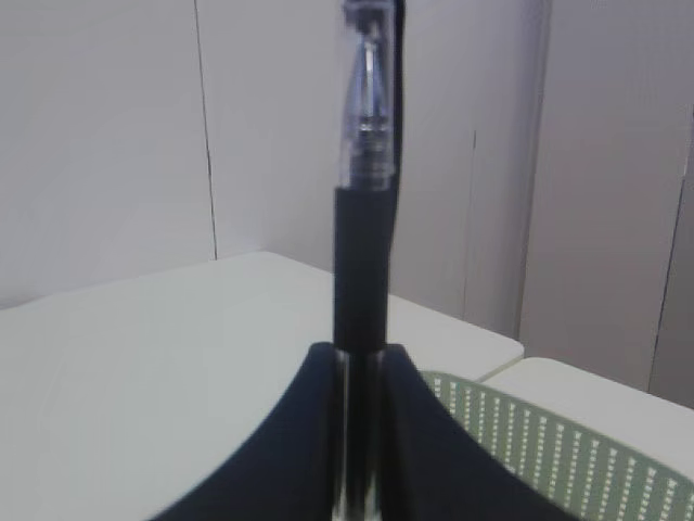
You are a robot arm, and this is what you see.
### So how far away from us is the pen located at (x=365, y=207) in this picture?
3.6 inches

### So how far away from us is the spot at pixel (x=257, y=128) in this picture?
38.1 inches

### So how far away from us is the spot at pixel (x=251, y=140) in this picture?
38.0 inches

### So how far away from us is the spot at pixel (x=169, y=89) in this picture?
33.2 inches

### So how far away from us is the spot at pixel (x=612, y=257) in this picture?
63.0 inches

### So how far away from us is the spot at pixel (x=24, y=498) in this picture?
15.3 inches

